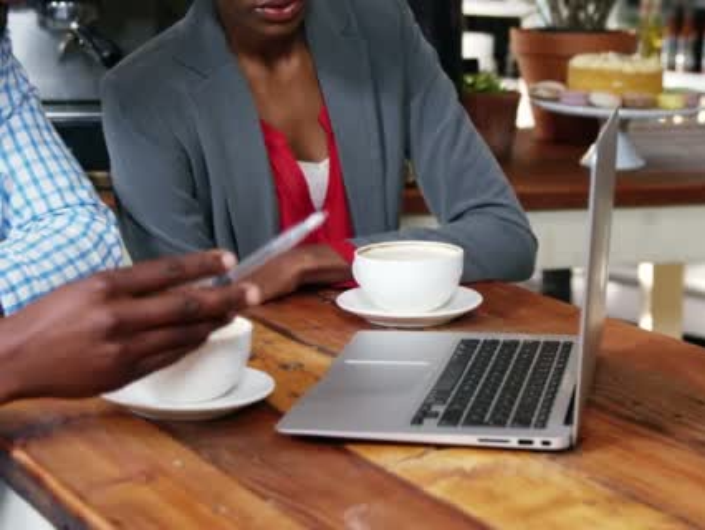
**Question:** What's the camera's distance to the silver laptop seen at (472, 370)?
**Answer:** Looks like 1927 mm.

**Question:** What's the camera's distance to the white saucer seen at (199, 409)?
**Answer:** Looks like 1790 mm.

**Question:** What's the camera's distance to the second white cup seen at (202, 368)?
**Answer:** Looks like 1788 mm.

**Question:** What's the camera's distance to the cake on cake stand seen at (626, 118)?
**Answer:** Looks like 3299 mm.

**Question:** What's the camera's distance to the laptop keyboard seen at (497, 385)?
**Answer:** Looks like 1873 mm.

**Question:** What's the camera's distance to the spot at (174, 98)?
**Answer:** Looks like 2518 mm.

